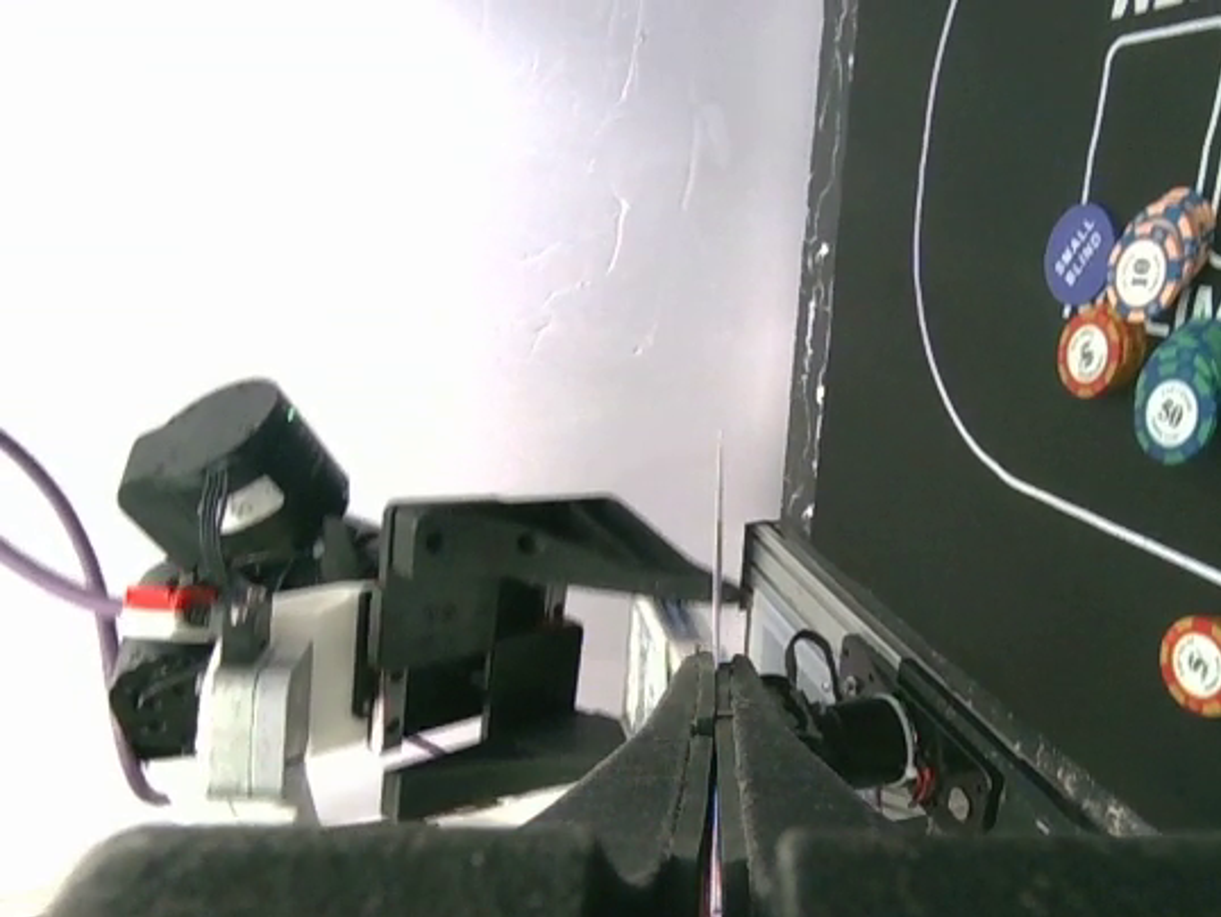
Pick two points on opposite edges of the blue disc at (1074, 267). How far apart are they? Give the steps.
Actual span ≈ 4.9 cm
Opposite edges: (1065, 305), (1091, 202)
Span in the image = √((1091 − 1065)² + (305 − 202)²) = 106 px
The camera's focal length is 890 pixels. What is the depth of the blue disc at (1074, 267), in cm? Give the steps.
Distance from the camera = focal length × actual span / span in the image = 890 × 4.9 / 106 = 41.1 cm
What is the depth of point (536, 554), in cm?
31.9
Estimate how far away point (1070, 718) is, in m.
0.47
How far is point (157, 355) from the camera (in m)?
0.65
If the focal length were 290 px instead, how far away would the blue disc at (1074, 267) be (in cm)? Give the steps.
Distance from the camera = focal length × actual span / span in the image = 290 × 4.9 / 106 = 13.4 cm
